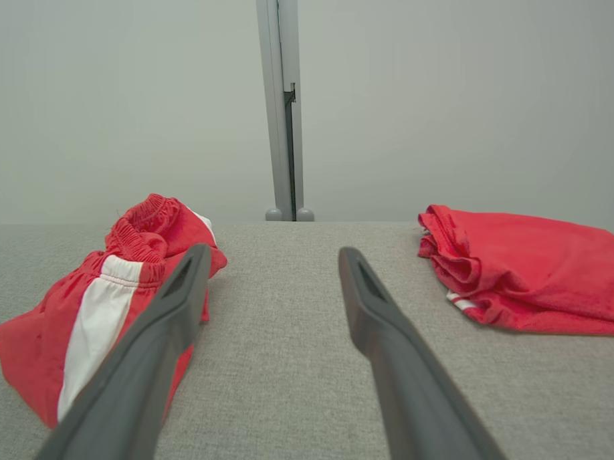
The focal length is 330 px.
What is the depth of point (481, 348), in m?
0.230
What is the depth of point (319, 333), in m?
0.250
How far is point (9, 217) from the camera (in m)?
0.881
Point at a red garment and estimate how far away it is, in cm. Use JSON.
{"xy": [93, 303], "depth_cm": 18.8}
